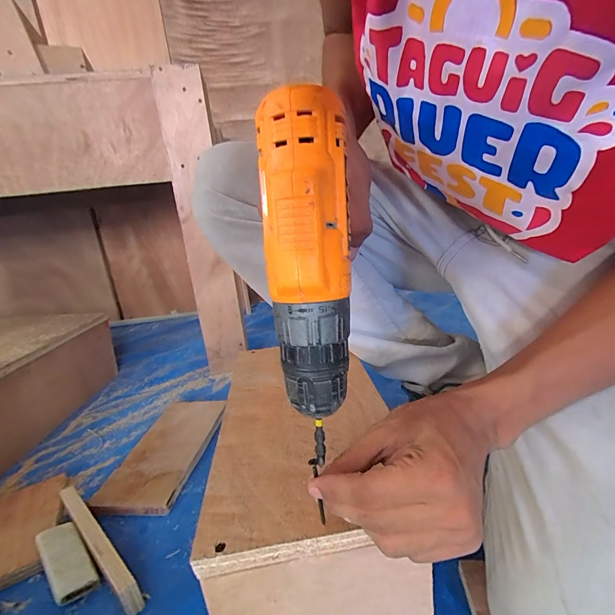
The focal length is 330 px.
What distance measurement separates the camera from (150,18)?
50.44 inches

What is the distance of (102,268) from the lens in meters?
1.496

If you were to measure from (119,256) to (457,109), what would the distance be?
4.861 feet

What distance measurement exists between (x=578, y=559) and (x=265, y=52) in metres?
1.662

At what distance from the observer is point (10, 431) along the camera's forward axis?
599 mm

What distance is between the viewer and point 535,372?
0.758ft

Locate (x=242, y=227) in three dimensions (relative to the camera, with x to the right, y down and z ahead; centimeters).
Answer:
(-7.1, -8.8, 36.4)

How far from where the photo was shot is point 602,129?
0.185m

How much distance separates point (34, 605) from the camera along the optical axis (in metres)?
0.379

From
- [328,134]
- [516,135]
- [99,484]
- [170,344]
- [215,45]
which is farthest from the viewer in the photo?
[215,45]

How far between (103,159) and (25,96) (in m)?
0.207

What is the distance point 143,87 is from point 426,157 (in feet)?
2.332

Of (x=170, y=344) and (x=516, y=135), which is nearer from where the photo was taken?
(x=516, y=135)

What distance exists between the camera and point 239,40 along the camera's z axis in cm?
132.4

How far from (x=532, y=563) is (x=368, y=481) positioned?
147mm

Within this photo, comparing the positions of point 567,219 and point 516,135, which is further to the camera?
point 567,219

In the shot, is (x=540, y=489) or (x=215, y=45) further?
(x=215, y=45)

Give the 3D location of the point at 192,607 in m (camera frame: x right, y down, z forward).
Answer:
(-0.123, 0.320, 0.355)

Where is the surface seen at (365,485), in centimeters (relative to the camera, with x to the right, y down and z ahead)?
(3.4, 10.4, 19.5)

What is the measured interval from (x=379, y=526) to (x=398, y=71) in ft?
0.970

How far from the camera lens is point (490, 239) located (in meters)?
0.352

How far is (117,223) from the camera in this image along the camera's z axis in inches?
53.68

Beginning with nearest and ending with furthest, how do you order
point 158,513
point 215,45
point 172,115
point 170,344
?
point 158,513, point 172,115, point 170,344, point 215,45
